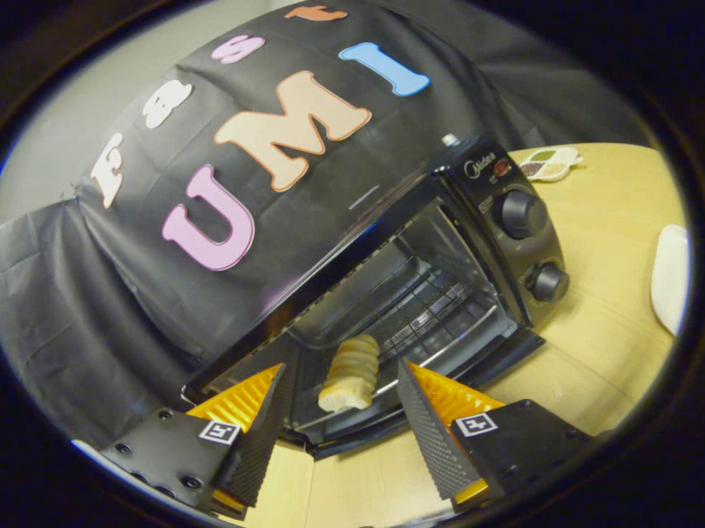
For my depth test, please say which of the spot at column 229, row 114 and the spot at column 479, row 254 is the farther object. spot at column 229, row 114
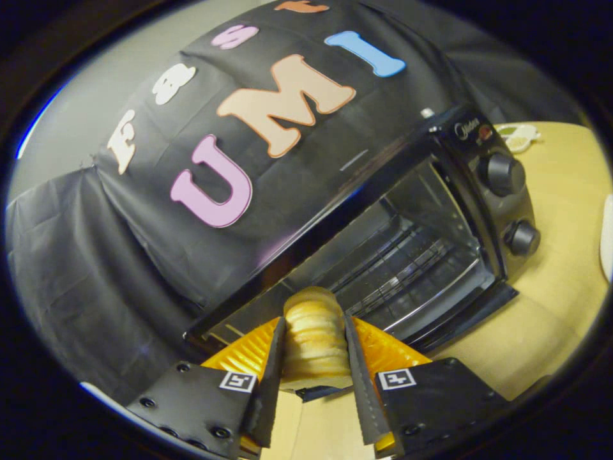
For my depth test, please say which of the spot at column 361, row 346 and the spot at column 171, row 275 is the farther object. spot at column 171, row 275
